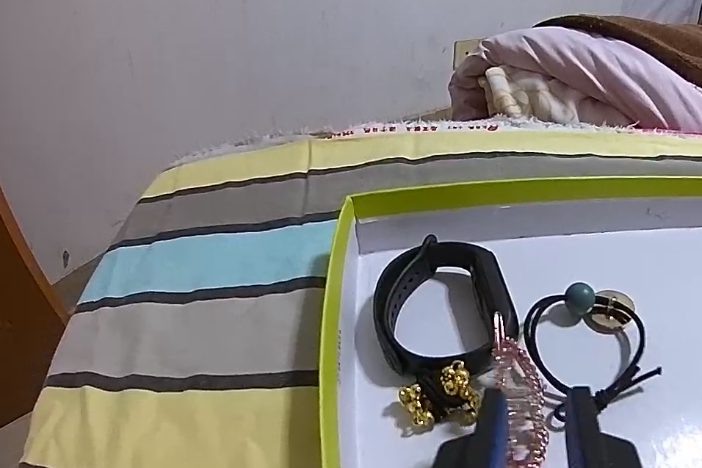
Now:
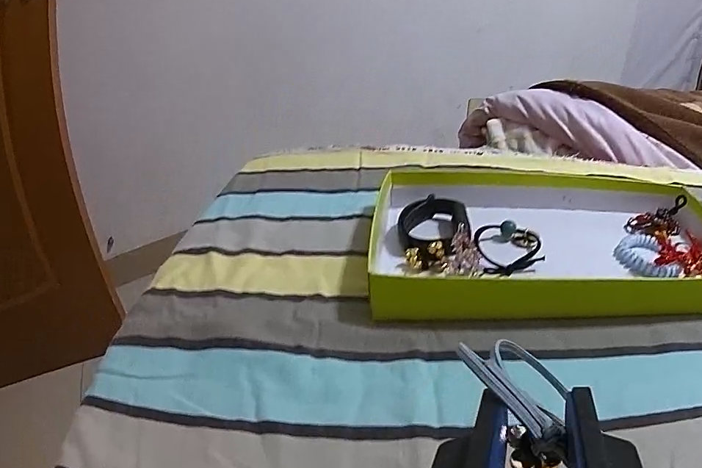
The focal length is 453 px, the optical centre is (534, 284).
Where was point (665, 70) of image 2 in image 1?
[665, 3]
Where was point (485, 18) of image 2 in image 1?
out of view
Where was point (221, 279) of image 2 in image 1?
[102, 451]
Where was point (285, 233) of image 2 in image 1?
[187, 331]
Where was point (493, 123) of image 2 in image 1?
[495, 73]
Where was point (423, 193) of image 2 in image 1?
[414, 231]
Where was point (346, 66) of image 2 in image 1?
[308, 17]
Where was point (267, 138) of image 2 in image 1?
[224, 111]
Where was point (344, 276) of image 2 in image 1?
[291, 444]
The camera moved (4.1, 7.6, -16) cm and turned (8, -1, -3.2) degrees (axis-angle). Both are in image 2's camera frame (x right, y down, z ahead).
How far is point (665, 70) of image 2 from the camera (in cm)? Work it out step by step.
Match in image 1: (665, 3)
Lens distortion: too large to triangulate
Depth ≈ 203.2 cm
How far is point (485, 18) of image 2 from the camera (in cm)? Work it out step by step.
Match in image 1: out of view, so can't triangulate
Depth ≈ 129.3 cm
